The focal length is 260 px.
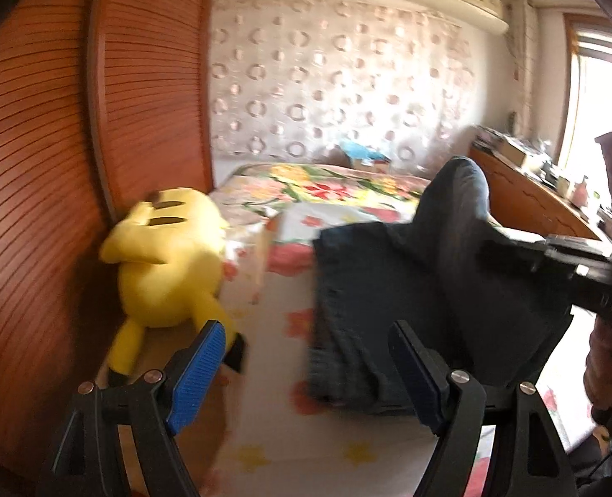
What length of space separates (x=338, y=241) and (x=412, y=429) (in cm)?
23.0

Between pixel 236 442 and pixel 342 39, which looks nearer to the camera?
pixel 236 442

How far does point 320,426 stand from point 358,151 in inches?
80.74

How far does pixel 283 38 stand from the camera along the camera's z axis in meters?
1.513

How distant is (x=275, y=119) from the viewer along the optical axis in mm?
1903

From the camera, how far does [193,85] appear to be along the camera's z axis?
84.5 cm

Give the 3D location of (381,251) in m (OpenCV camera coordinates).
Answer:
(0.092, 0.003, 0.305)

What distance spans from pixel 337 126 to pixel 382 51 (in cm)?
77.6

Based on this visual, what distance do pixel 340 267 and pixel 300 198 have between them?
2.760 ft

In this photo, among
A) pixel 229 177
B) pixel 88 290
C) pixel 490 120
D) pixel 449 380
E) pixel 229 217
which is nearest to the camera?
pixel 449 380

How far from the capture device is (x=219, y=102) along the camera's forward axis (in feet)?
5.970

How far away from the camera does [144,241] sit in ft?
1.267

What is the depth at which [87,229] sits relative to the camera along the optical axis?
443 mm

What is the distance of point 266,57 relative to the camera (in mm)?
1607

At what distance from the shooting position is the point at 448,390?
0.201ft

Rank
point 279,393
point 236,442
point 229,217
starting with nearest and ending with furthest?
point 236,442
point 279,393
point 229,217

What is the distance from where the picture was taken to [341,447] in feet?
0.497

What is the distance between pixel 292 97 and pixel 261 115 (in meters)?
0.295

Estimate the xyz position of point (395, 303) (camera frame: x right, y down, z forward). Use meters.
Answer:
(0.090, 0.055, 0.246)

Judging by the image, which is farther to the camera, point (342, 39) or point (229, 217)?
point (342, 39)

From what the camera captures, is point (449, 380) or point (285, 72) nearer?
point (449, 380)

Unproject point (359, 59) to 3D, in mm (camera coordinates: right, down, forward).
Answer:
(418, -1497, 1602)

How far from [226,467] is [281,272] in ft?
0.746
